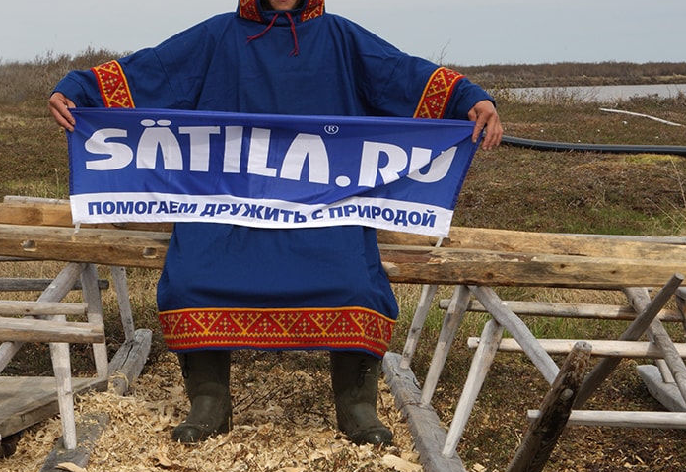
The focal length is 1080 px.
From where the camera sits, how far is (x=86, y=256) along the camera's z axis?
551 centimetres

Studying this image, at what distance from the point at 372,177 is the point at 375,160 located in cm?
10

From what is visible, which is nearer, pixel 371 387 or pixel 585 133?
pixel 371 387

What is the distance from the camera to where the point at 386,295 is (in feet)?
17.5

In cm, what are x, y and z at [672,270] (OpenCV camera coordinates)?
(162, 17, 542)

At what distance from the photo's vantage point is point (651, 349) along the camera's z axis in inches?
187

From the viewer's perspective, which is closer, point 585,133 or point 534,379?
point 534,379

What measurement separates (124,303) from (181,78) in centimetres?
165

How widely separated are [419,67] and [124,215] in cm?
179

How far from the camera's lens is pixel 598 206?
47.6 ft

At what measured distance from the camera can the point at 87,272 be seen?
574cm

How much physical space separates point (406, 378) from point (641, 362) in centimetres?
188

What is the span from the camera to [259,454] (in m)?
5.18

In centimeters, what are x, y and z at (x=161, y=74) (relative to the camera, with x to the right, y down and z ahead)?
(-100, -89, 585)

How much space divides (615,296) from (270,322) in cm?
597

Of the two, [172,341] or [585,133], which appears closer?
[172,341]

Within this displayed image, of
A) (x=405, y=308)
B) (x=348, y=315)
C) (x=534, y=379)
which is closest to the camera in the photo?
(x=348, y=315)

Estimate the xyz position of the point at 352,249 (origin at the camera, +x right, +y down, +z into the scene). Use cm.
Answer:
(5, 7, 543)

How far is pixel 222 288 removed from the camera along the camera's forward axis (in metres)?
5.20

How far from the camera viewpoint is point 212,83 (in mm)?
5861

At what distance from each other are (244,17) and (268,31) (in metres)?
0.16

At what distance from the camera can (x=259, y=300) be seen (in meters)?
5.19

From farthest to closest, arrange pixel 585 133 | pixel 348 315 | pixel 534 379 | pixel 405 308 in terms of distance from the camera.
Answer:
pixel 585 133
pixel 405 308
pixel 534 379
pixel 348 315
